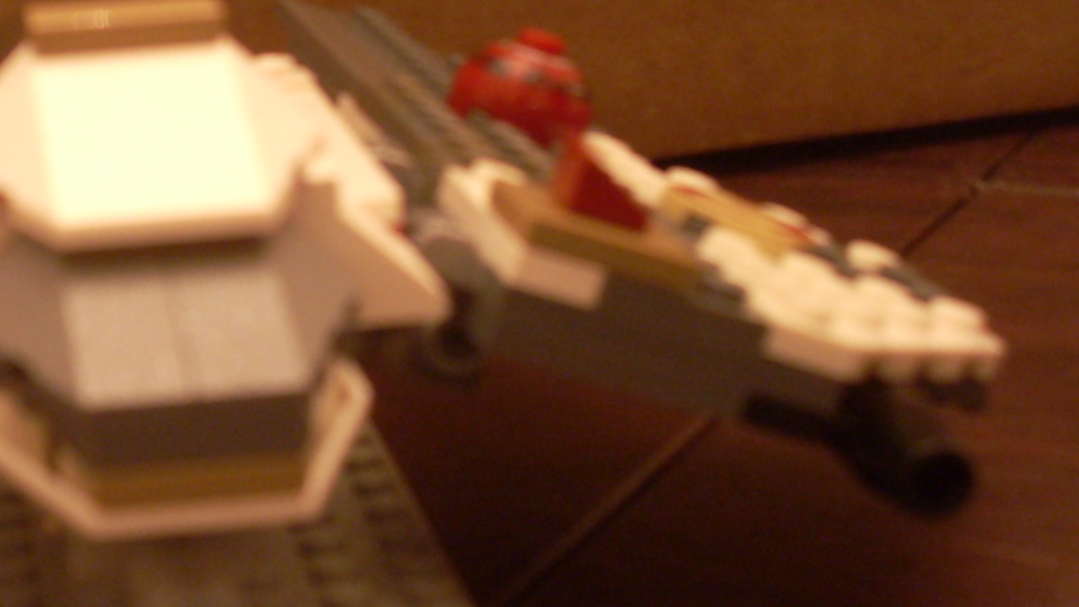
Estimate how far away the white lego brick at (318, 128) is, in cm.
29.2
